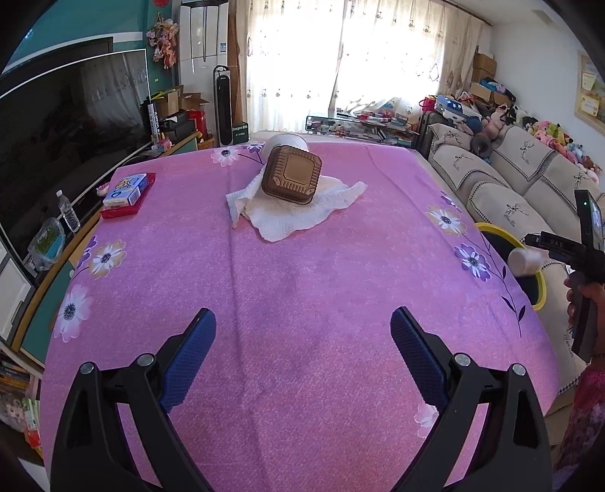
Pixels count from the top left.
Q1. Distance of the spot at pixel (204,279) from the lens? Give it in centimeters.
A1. 21.0 cm

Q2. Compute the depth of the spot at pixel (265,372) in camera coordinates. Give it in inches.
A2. 6.1 in

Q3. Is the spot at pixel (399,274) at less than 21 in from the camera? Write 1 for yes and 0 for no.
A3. 1

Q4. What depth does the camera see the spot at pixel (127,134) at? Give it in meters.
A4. 1.212 m

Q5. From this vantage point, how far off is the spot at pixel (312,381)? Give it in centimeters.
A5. 15.0 cm

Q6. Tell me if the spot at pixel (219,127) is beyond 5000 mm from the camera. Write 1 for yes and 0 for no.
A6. 0

